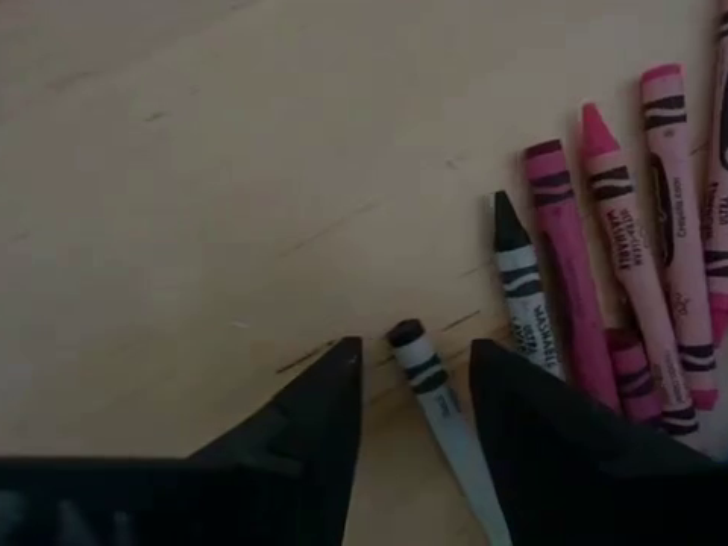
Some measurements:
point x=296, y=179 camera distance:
11 cm
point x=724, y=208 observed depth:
12 cm
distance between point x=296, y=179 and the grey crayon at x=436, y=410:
6 cm
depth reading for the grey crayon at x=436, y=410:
11 cm
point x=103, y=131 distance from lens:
10 cm
